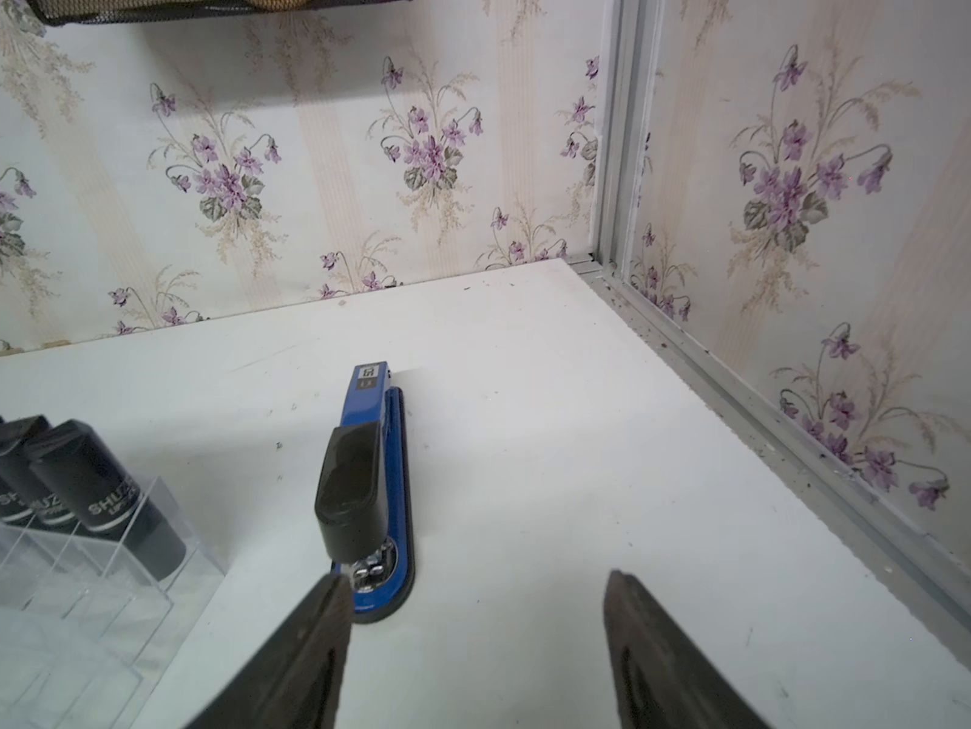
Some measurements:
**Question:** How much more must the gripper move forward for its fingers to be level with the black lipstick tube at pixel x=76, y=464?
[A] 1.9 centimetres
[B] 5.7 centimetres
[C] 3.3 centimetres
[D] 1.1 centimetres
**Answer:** [B] 5.7 centimetres

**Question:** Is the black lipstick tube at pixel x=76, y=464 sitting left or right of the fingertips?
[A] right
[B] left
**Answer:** [B] left

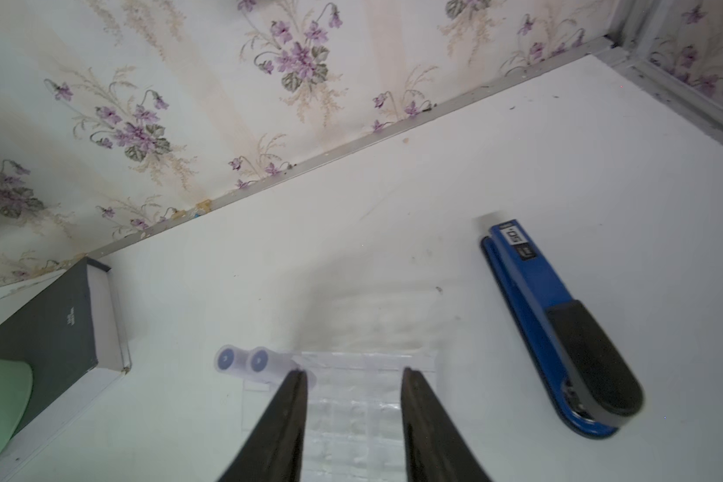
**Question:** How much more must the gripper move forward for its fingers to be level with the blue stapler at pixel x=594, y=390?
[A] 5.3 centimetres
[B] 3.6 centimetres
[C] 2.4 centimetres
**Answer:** [A] 5.3 centimetres

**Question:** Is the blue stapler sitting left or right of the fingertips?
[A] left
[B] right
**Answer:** [B] right

